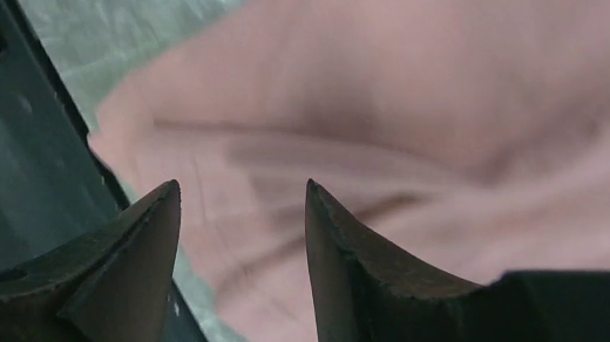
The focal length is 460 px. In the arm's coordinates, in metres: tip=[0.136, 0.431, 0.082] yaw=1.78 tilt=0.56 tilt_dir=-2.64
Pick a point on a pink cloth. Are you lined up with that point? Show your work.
Pink cloth: pixel (428, 70)
Going straight down, the gripper lands at: (270, 130)
Gap right in the picture ≈ 0.064 m
Gap up in the picture ≈ 0.029 m
Picture right, in the arm's axes = (cos(yaw), sin(yaw)) = (cos(1.78), sin(1.78)) = (-0.208, 0.978)
Picture up, in the arm's axes = (-sin(yaw), cos(yaw)) = (-0.978, -0.208)
Move = gap right * picture right + gap up * picture up = 0.064 * (-0.208, 0.978) + 0.029 * (-0.978, -0.208) = (-0.042, 0.057) m
Target = tip + move = (0.136, 0.431) + (-0.042, 0.057) = (0.094, 0.488) m
Length of the move = sqrt((-0.042)^2 + 0.057^2) = 0.071 m
Lined up (within 0.02 m)? 0.071 >= 0.02, so no
